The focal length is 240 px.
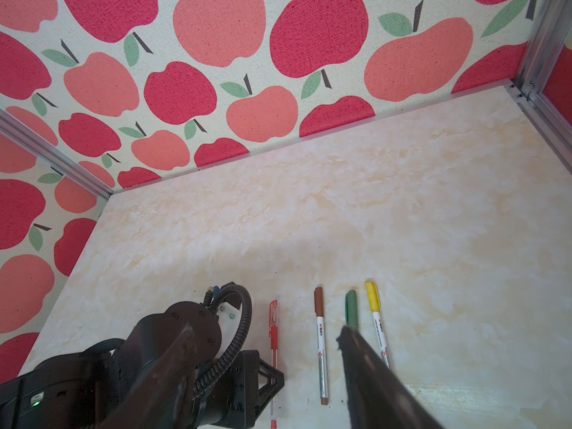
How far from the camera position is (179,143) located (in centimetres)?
67.1

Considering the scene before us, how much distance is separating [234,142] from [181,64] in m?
0.219

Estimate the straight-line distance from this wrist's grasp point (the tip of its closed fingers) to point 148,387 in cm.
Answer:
4.4

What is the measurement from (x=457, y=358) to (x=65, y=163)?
106.1 cm

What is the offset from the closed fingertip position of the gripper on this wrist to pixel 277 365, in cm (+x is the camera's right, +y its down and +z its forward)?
(-0.6, 16.7, 27.6)

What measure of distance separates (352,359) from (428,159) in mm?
460

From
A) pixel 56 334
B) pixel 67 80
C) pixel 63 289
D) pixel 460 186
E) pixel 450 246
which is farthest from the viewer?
pixel 63 289

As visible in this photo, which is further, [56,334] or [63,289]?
[63,289]

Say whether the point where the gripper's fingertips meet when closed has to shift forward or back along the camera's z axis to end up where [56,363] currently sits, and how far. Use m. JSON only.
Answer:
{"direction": "forward", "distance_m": 0.094}

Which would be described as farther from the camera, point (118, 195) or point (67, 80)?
point (118, 195)

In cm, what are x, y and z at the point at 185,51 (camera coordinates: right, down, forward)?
(-21.4, -32.4, 47.8)

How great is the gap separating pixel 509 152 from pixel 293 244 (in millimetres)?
381

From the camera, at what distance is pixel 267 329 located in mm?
404

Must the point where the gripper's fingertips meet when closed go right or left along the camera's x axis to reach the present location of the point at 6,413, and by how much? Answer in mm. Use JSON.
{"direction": "left", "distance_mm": 193}

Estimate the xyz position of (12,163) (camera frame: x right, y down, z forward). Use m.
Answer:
(-0.777, -0.136, 0.616)

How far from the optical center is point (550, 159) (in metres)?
0.388

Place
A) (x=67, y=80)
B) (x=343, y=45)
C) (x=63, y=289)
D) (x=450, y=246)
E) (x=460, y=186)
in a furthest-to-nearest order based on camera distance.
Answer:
1. (x=63, y=289)
2. (x=67, y=80)
3. (x=343, y=45)
4. (x=460, y=186)
5. (x=450, y=246)

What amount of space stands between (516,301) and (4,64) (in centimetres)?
104.8

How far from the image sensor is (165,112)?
1.947 feet

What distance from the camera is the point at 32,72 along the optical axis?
51.3 cm

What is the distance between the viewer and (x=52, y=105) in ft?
1.901

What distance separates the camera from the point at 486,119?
456mm

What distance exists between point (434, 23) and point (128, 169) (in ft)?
2.876

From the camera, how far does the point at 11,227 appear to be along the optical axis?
60.0 cm

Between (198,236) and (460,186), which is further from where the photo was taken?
(198,236)

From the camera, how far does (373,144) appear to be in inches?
20.38

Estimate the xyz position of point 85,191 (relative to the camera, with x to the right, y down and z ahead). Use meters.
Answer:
(-0.712, -0.077, 0.791)
